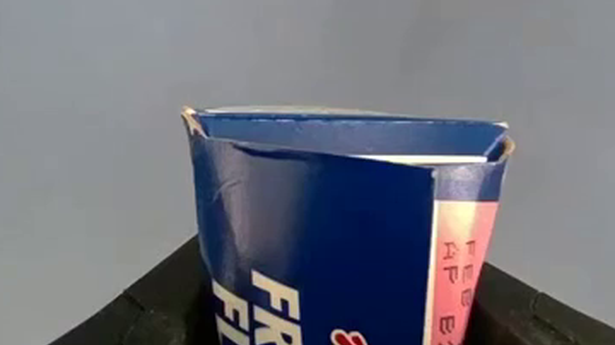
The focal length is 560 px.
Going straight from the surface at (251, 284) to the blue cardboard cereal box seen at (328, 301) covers 10 millimeters.
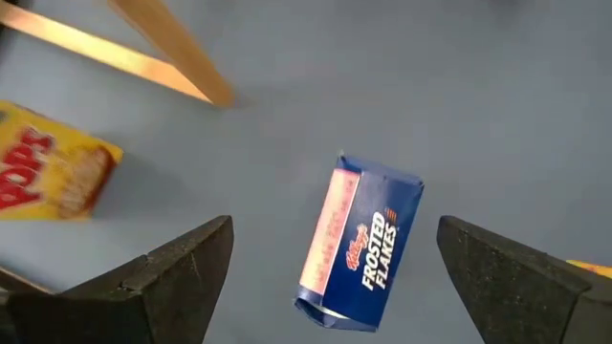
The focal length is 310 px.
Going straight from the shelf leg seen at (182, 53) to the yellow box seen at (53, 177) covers 139 millimeters.
